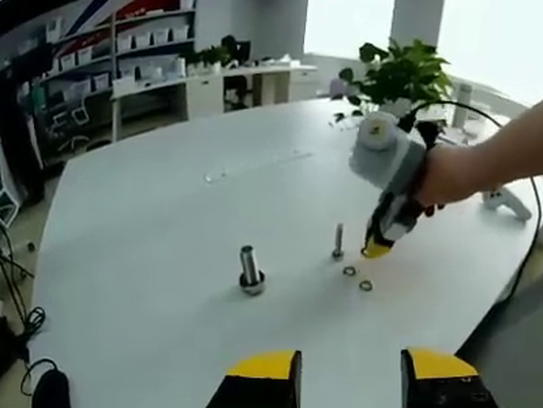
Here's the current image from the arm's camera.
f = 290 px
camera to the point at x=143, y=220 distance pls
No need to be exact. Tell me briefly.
Somewhere near 54 centimeters.
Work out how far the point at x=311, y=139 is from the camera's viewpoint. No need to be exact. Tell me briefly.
87 centimeters from the camera.
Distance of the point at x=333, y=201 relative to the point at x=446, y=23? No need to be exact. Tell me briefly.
I get 286 centimeters.
